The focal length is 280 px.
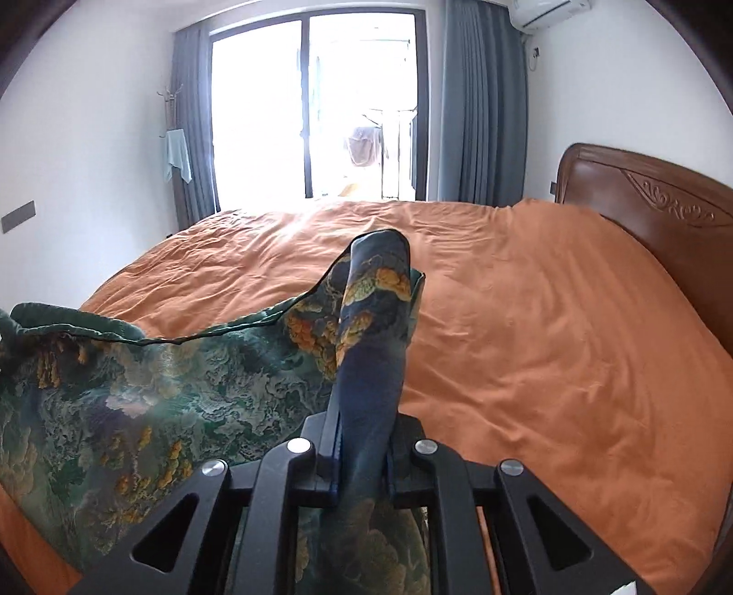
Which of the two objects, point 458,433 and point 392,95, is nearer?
point 458,433

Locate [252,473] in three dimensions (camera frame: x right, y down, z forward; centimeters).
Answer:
(-3.0, 4.5, 6.6)

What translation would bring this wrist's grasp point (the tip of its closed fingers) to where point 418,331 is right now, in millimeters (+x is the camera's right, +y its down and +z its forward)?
(97, -10, 335)

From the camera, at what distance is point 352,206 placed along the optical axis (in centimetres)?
119.8

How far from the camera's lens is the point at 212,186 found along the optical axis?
2107 mm

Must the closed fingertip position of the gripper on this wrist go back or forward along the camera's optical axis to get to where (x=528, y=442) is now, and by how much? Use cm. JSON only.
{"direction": "forward", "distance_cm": 14.1}

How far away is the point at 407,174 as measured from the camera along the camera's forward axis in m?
2.40

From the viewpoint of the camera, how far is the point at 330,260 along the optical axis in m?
0.71

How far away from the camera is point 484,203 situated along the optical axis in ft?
6.62

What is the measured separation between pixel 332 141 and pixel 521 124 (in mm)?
1708

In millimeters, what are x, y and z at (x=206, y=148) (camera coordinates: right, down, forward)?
(-1341, -1467, 1863)

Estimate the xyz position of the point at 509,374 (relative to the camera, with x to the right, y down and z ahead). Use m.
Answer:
(0.226, 0.089, 0.375)

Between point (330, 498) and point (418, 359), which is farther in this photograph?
point (418, 359)

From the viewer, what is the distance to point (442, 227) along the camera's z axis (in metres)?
1.01

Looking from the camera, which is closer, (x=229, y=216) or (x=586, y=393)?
(x=586, y=393)

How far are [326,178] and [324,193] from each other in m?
0.17

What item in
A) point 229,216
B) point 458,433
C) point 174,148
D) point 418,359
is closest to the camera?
point 458,433

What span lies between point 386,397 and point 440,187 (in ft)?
7.48

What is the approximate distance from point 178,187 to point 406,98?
2.21 meters

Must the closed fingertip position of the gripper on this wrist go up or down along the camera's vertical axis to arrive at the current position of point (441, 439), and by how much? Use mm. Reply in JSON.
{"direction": "down", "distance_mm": 107}

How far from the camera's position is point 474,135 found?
5.613 ft

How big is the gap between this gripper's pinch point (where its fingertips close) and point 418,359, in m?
0.29

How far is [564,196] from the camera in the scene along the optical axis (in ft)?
4.14

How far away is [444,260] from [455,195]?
1.60 meters

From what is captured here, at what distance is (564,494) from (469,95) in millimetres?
2390

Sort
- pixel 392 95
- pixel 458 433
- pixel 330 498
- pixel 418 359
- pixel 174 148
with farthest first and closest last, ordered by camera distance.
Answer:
pixel 392 95 → pixel 174 148 → pixel 418 359 → pixel 458 433 → pixel 330 498

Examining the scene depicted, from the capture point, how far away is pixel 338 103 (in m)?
2.06
